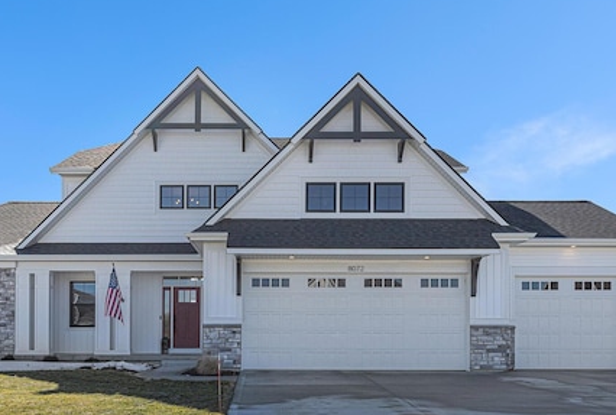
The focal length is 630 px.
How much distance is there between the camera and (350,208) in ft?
57.6

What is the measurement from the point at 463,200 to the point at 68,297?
12672mm

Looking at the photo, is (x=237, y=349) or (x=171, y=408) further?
(x=237, y=349)

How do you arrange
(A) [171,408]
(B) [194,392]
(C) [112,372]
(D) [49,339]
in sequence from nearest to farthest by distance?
(A) [171,408] < (B) [194,392] < (C) [112,372] < (D) [49,339]

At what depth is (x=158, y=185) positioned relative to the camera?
65.0ft

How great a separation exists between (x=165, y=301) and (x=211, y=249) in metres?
4.48

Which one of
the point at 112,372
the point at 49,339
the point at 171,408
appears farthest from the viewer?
the point at 49,339

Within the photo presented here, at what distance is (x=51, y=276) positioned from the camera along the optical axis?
1921cm

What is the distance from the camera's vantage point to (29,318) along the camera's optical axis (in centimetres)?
1896

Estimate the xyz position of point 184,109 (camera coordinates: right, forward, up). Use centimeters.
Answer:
(-395, 1976, 314)

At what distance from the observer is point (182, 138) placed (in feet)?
65.3

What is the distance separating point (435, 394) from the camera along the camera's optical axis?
12.7 m

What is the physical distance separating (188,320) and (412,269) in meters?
7.61

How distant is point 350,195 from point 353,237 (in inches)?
62.8

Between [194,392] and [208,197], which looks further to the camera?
[208,197]

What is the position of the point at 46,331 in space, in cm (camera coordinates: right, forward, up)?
(-808, 1900, -385)

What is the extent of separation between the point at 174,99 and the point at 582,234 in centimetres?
1274

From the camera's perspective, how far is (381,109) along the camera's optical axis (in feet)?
56.7

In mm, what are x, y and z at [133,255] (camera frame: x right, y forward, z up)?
(-5388, 19085, -1474)

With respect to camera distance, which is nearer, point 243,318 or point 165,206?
point 243,318

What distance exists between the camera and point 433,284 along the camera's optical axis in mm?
17140

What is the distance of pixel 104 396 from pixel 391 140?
1014 cm

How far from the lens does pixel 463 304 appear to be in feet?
56.3
